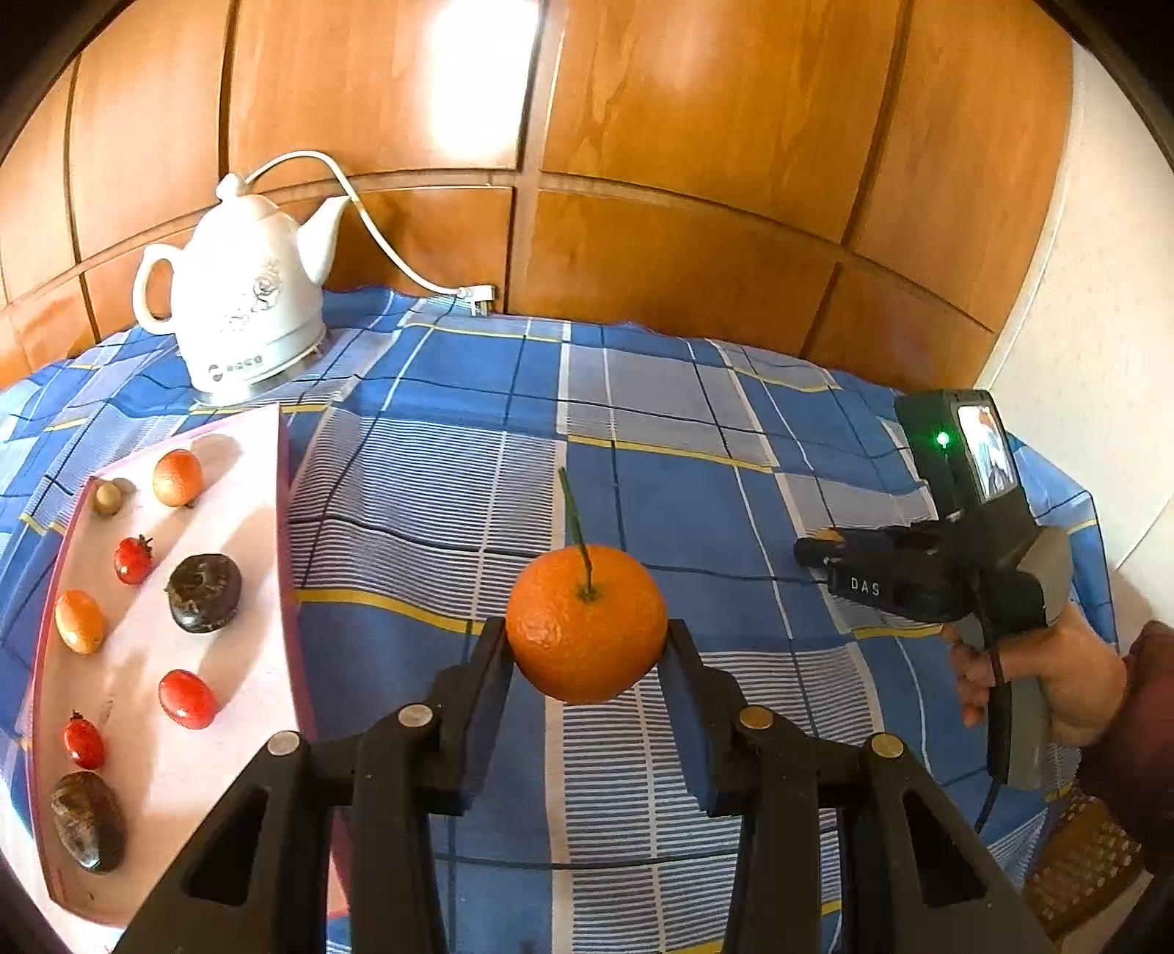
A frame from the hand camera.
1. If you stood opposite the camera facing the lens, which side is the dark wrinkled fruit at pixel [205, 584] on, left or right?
Right.
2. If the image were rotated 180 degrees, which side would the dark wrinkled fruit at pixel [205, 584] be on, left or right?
Right.
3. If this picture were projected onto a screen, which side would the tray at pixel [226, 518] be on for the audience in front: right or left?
Left.
